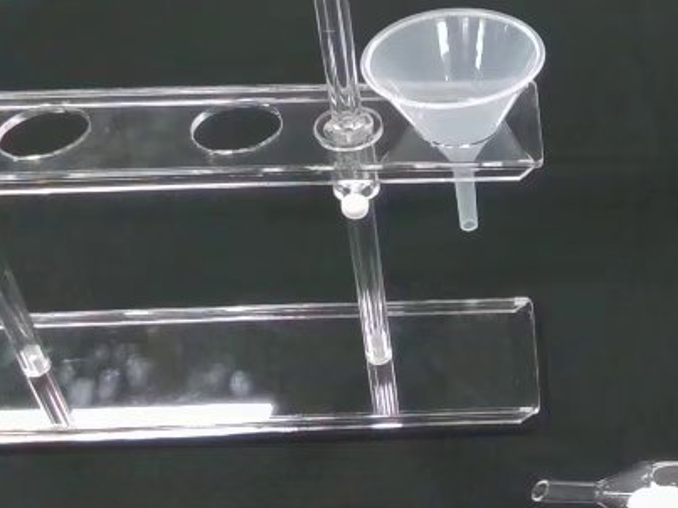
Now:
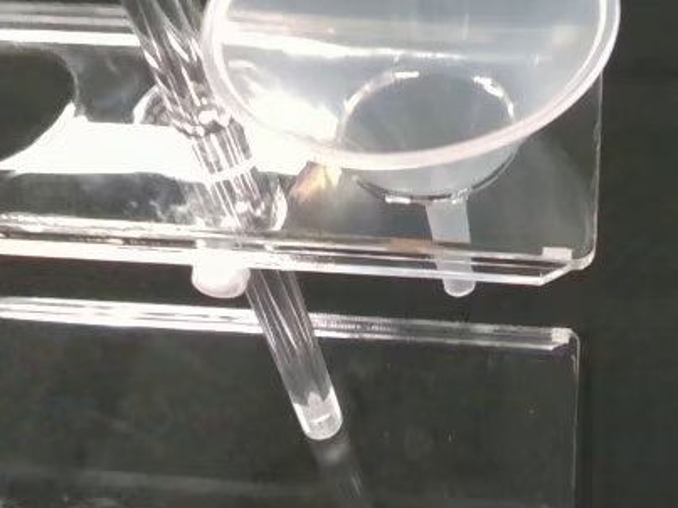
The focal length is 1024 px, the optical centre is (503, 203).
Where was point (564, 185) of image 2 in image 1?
[526, 137]
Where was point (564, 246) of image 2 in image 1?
[528, 158]
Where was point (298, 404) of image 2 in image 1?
[370, 333]
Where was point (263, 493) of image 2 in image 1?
[348, 397]
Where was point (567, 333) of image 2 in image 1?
[524, 300]
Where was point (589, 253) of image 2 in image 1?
[541, 160]
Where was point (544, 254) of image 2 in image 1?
[519, 161]
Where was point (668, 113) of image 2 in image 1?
[574, 183]
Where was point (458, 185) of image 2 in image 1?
[478, 137]
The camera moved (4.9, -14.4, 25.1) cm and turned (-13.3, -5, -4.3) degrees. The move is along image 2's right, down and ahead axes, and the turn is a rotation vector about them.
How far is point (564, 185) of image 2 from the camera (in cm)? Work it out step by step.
Same point in image 1: (526, 137)
Lens distortion: small
Without the rotation = (526, 137) rotated by (13.3, 5, 4.3) degrees = (633, -105)
Parallax in y = -105 − 185 = -290 px
Pixels from centre = -105 − 203 = -308 px
Depth = (focal length × move down − pixels from centre × move ahead) ÷ parallax = (1024 × (-14.4) − (-308) × 25.1) ÷ (-290) = (-14745.6 − (-7730.8)) ÷ (-290) = -7014.8 ÷ (-290) = 24.2 cm
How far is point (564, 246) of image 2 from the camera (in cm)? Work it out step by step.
Same point in image 1: (528, 158)
Lens distortion: small
Without the rotation = (528, 158) rotated by (13.3, 5, 4.3) degrees = (634, -82)
Parallax in y = -82 − 246 = -328 px
Pixels from centre = -82 − 203 = -285 px
Depth = (focal length × move down − pixels from centre × move ahead) ÷ parallax = (1024 × (-14.4) − (-285) × 25.1) ÷ (-328) = (-14745.6 − (-7153.5)) ÷ (-328) = -7592.1 ÷ (-328) = 23.1 cm
